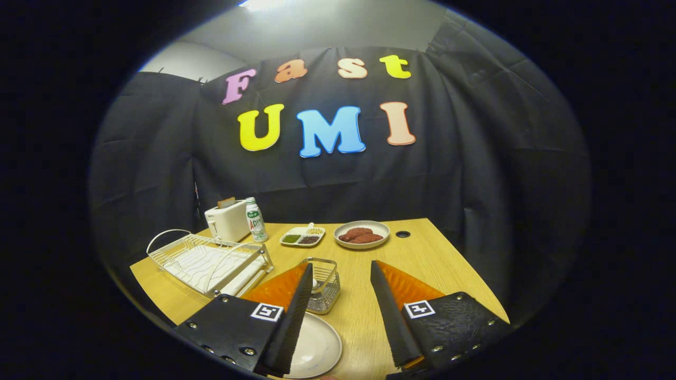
The wooden table at x=422, y=264 appears at a camera distance of 39.2 centimeters.
Straight-line distance, the wooden table at x=422, y=264 to the white toaster at x=227, y=219: 66.7 centimeters.
Along the camera's viewing axis, point x=362, y=178 is 86.5 centimeters out.
As far as I can tell, point x=475, y=127 is 60.9 centimeters from the camera.
Between the small bottle at x=256, y=219 and point x=316, y=82, the object deeper in the scene is point x=316, y=82.
